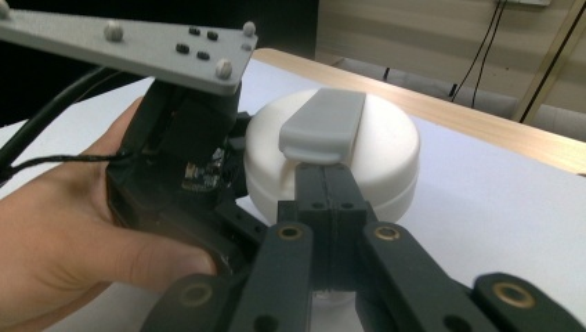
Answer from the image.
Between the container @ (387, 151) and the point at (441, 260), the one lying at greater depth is the point at (441, 260).
